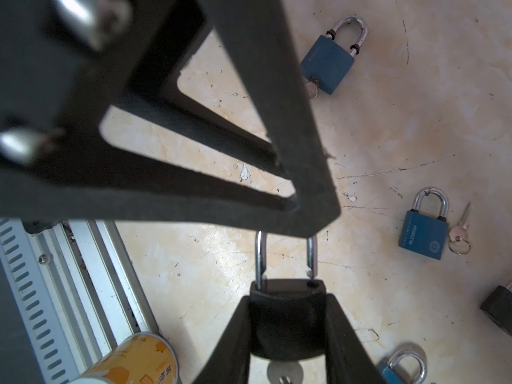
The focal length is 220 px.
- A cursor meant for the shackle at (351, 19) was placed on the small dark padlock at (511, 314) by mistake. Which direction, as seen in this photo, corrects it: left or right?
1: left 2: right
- 1
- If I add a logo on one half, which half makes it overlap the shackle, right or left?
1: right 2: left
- 1
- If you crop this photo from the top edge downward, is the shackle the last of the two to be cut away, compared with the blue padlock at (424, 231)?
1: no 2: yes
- 1
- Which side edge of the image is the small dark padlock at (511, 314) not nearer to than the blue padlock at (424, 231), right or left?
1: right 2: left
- 2
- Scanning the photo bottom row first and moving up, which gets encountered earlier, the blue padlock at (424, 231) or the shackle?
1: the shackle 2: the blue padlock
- 2
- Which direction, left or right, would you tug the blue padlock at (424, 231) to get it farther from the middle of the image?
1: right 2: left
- 1
